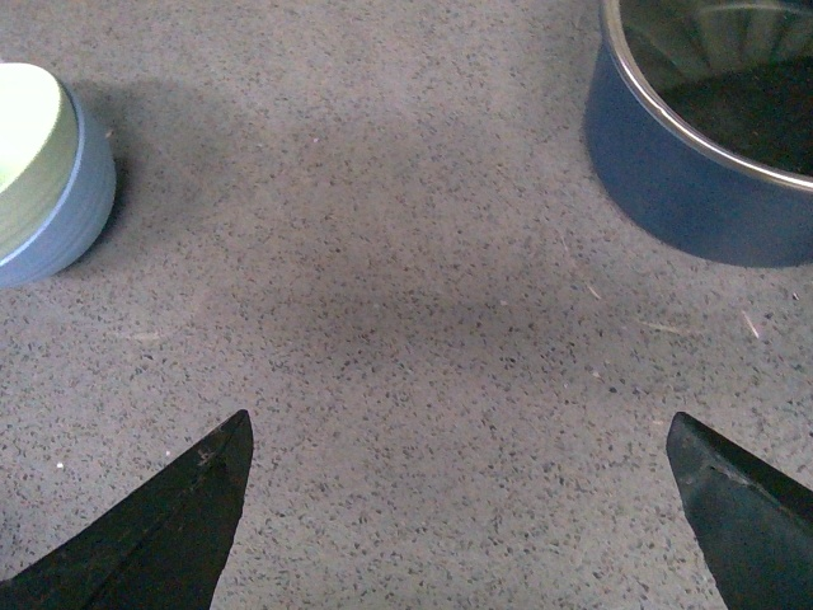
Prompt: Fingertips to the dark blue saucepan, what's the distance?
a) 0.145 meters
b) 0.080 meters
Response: a

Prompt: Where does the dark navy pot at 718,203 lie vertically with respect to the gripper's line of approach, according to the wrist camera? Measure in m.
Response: up: 0.007 meters

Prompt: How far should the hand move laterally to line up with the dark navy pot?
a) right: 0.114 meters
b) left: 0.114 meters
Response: a

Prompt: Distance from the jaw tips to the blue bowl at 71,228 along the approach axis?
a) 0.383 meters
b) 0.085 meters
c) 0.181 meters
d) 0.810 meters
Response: c

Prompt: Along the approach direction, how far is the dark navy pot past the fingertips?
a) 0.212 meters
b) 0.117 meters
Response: b

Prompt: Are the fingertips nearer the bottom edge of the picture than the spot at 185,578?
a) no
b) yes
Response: a

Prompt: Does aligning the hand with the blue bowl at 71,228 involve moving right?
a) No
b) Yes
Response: a

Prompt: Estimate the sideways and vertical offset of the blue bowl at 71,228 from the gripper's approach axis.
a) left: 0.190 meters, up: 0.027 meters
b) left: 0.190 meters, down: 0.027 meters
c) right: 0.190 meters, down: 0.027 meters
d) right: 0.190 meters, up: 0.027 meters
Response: b

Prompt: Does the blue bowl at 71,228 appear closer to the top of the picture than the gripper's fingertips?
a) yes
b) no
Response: a

